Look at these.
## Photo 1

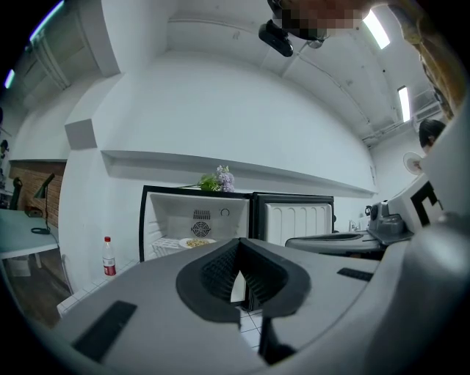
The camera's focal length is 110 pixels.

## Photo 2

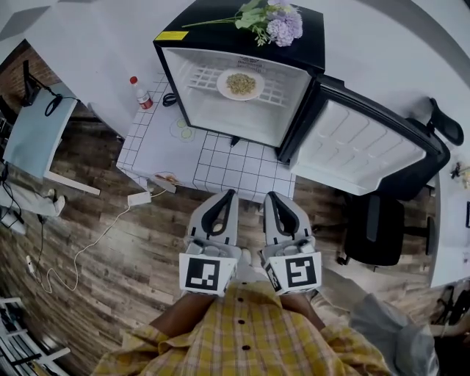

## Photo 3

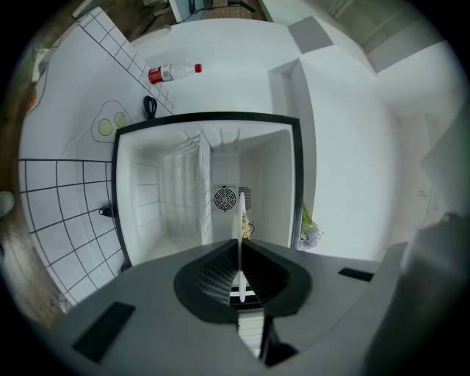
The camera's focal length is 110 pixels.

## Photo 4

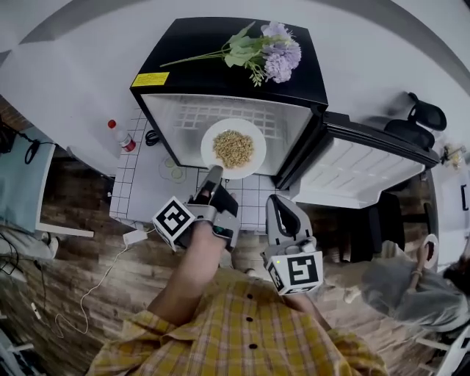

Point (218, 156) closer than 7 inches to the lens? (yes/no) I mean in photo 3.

No

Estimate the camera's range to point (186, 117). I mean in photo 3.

Approximately 7.5 inches

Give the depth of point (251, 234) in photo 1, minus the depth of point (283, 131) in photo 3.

5.5 inches

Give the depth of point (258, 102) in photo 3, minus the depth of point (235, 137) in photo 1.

-7.8 inches

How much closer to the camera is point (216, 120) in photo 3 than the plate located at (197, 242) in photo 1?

8.2 inches

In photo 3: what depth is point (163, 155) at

Approximately 14.4 inches

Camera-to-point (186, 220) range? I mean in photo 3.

Approximately 15.9 inches

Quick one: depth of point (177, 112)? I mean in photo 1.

Approximately 24.7 inches

